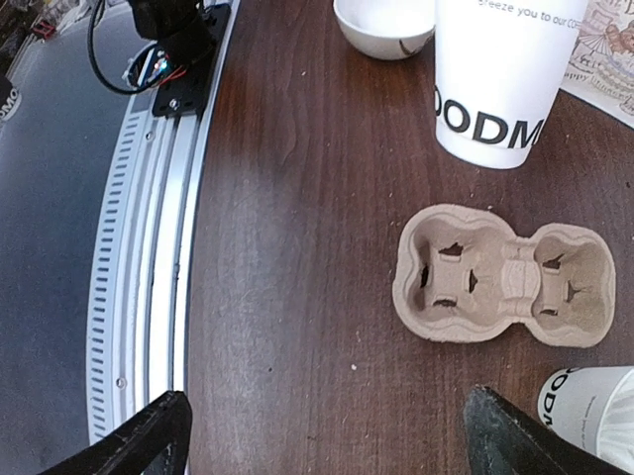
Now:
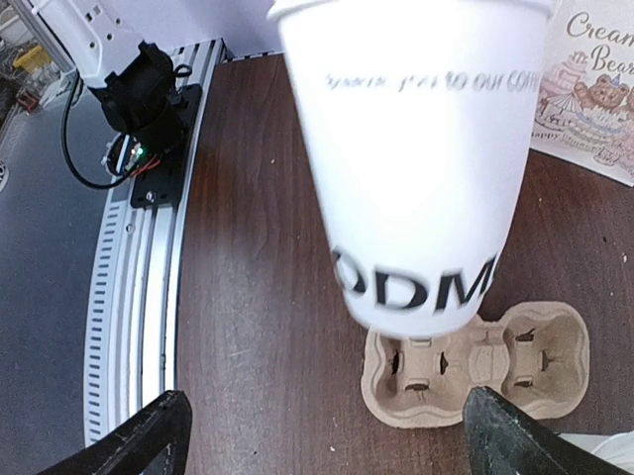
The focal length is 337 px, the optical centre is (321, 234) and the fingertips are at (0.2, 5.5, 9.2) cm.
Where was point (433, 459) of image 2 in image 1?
[457, 385]
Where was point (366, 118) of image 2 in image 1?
out of view
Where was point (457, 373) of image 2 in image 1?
[487, 289]
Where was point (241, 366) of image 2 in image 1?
[261, 274]
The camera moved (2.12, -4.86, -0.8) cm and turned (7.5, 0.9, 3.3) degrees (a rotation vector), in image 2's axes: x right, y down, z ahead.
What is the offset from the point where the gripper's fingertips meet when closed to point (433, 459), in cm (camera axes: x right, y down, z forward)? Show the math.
In image 1: (457, 385)
Lens distortion: too large to triangulate
Depth by eye ≈ 25.0 cm
Right of the camera ≈ 10.2 cm
Down from the camera ≈ 20.7 cm
Offset = (right, down, depth) - fingertips = (10.2, 20.7, 25.0) - (0.2, 5.5, 9.2) = (10.0, 15.2, 15.8) cm
Between the fingers? no
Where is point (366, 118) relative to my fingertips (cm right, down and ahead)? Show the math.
In image 1: out of view, so can't triangulate
Depth by eye ≈ 7.6 cm
Right of the camera = (x - centre x) · depth / focal length = (366 - 321) · 7.6 / 337 = 1.0 cm
Down from the camera = (y - centre y) · depth / focal length = (118 - 234) · 7.6 / 337 = -2.6 cm
Offset = (right, down, depth) - fingertips = (1.0, -2.6, 7.6) - (0.2, 5.5, 9.2) = (0.8, -8.1, -1.6) cm
Between the fingers? no
